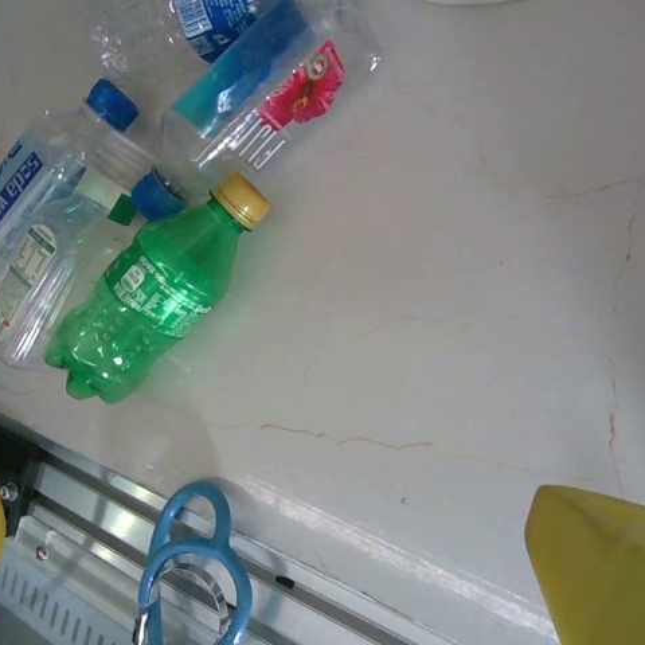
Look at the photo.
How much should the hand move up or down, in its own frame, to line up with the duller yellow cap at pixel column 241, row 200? 0.4 cm up
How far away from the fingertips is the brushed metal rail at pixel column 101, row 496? 29.6 cm
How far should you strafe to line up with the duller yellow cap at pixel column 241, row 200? 1.2 cm left
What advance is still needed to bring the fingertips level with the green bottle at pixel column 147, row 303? 18.7 cm
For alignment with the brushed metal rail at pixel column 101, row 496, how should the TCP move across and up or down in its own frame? 10.9 cm left, 19.3 cm down
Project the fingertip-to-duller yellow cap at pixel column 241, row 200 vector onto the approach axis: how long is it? 21.1 cm
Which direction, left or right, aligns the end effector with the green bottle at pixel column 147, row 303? left
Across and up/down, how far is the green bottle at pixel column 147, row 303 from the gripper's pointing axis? 6.2 cm left, 4.5 cm down
